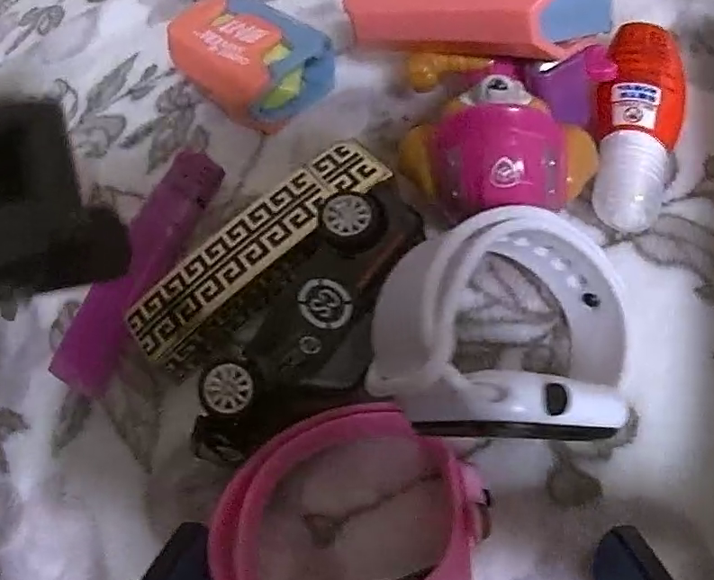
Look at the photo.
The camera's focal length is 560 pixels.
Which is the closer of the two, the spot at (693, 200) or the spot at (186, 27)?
the spot at (693, 200)
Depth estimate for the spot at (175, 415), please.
14.1 cm
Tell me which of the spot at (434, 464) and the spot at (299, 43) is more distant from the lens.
the spot at (299, 43)
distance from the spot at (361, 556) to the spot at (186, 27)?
18.7 cm
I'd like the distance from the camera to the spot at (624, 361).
11.6 cm
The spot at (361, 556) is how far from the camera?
11.6 cm
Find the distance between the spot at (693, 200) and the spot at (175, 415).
15.8 cm
